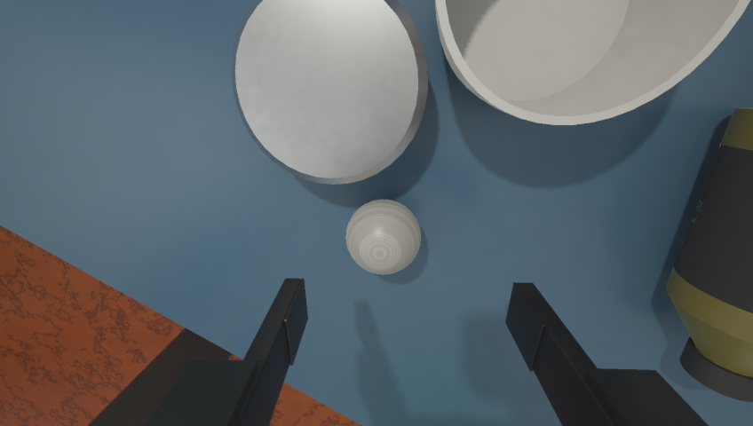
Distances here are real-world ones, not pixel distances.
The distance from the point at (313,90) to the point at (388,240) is 7 centimetres.
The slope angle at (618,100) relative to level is 86 degrees.
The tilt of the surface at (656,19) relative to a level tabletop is 83 degrees.
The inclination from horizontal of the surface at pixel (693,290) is 86 degrees.
